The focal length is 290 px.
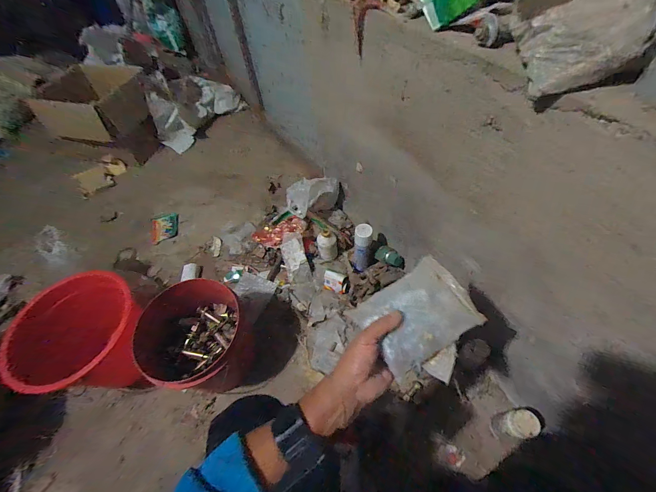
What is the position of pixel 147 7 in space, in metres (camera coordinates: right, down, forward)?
(-0.966, -1.274, 1.561)

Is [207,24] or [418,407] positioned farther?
[207,24]

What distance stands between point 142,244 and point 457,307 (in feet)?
3.880

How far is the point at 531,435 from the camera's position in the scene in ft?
1.957

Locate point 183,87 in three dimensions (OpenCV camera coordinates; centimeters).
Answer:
(-68.7, -75.4, 138.5)

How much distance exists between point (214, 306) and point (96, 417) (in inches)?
14.52

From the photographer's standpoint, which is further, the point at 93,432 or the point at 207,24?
the point at 207,24

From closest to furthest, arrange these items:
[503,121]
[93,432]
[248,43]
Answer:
[503,121]
[93,432]
[248,43]

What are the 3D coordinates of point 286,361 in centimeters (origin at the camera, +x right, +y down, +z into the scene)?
(-12.2, 34.0, 86.1)

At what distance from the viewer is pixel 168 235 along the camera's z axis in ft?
3.900

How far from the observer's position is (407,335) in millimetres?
371

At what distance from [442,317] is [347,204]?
0.740 m

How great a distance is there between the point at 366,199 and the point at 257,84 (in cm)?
89.9

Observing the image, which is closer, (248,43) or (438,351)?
(438,351)

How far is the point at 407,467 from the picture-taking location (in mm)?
707

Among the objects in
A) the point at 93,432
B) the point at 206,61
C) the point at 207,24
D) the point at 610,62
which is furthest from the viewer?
the point at 206,61

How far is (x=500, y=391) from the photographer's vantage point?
757 mm

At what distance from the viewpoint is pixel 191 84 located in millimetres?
1434

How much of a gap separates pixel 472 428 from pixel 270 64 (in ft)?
4.823

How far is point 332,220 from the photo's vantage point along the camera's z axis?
1.073m

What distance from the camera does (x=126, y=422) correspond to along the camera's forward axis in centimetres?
75.0

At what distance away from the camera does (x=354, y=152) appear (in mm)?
951

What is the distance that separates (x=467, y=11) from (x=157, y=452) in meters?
1.160
